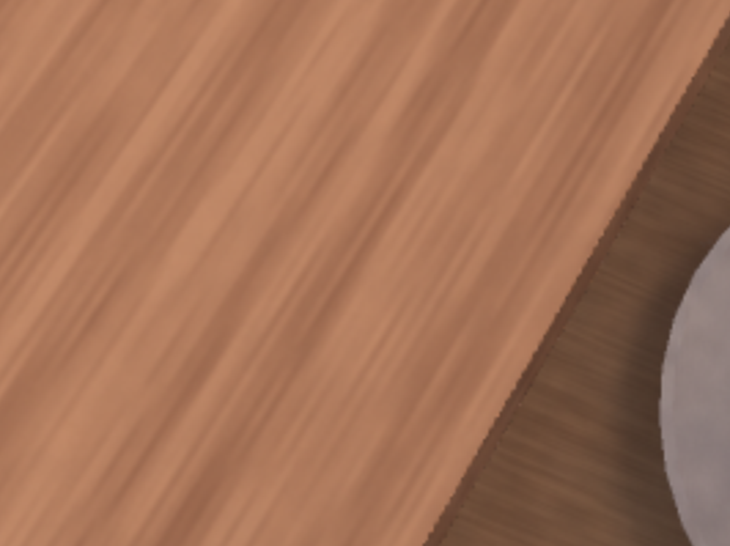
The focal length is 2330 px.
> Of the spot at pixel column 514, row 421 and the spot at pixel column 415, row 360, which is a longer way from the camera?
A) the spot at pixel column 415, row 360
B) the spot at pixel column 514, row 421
B
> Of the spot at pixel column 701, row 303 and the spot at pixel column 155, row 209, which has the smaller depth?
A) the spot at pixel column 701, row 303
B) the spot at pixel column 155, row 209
B
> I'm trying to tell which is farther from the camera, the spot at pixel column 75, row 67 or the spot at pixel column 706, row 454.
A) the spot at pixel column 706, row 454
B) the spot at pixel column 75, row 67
A
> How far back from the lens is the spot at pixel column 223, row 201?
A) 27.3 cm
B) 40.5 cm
A
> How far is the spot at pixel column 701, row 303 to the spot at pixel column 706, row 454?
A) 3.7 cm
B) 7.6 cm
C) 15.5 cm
A
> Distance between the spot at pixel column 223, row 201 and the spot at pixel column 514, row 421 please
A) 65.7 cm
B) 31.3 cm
B
